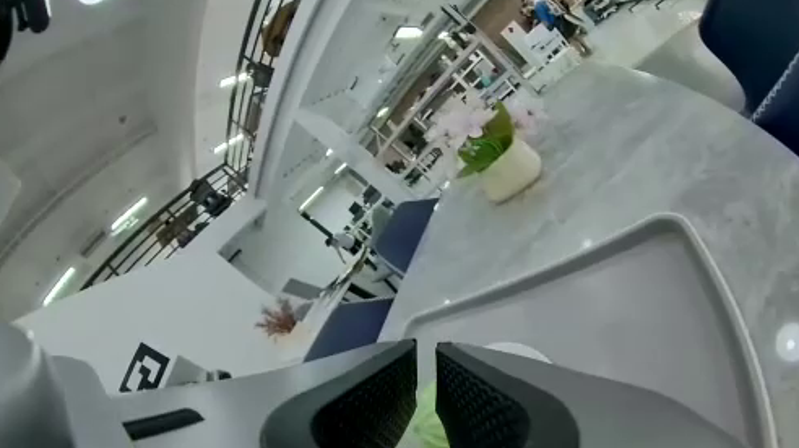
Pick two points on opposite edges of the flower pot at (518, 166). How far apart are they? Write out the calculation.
Physical size ≈ 12.3 cm
Edges: (488, 197), (533, 150)
Apparent size = √((533 - 488)² + (197 - 150)²) = 65 px
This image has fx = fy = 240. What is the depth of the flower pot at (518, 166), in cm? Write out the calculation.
Depth = focal length × physical size / apparent size = 240 × 12.3 / 65 = 45.4 cm
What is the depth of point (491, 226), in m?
0.450
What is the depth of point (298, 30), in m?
2.002
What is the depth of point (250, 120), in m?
3.352
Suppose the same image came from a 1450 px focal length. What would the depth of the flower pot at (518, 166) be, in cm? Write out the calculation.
Depth = focal length × physical size / apparent size = 1450 × 12.3 / 65 = 274.4 cm
